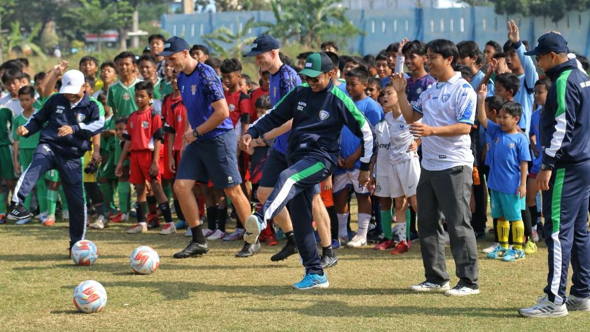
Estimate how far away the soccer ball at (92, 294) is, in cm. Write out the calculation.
Endpoints: (72, 296), (107, 296)
True span ≈ 29.9 cm
Span in the image = 107 - 72 = 35 px
Focal length ≈ 740 px
Depth = focal length × true span / span in the image = 740 × 29.9 / 35 = 632.2 cm
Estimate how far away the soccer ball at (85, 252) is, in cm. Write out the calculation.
Endpoints: (70, 252), (97, 252)
True span ≈ 31.1 cm
Span in the image = 97 - 70 = 27 px
Depth = focal length × true span / span in the image = 740 × 31.1 / 27 = 852.4 cm
